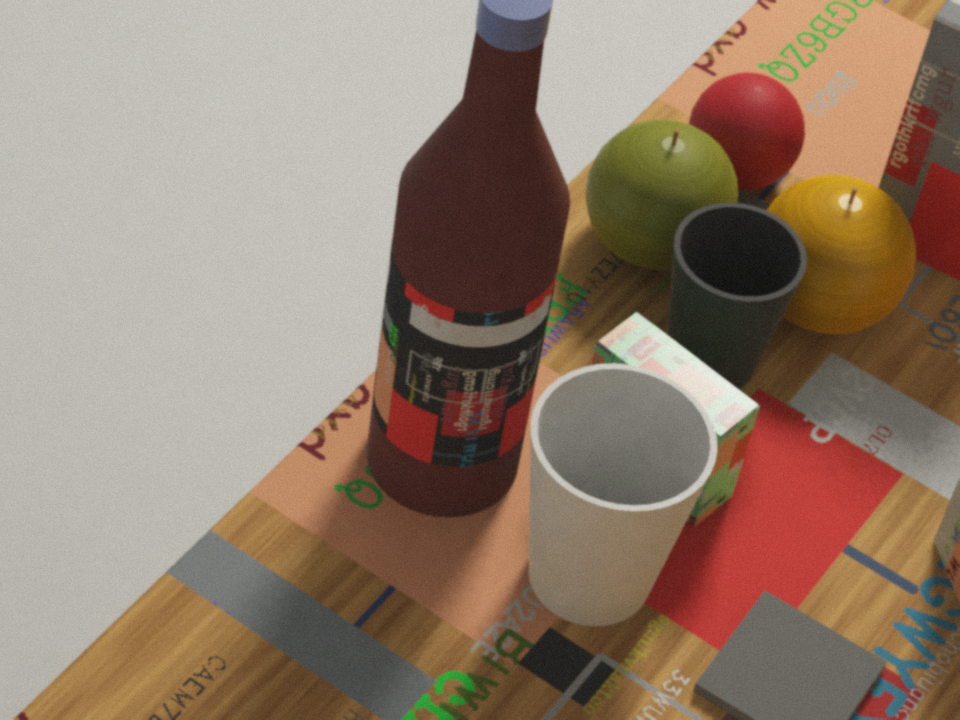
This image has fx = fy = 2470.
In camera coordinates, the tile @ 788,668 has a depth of one hundred fifteen centimetres.
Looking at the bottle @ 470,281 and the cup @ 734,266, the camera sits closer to the bottle.
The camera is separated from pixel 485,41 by one hundred centimetres.
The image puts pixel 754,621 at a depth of one hundred seventeen centimetres.
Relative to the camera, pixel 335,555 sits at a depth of one hundred eighteen centimetres.
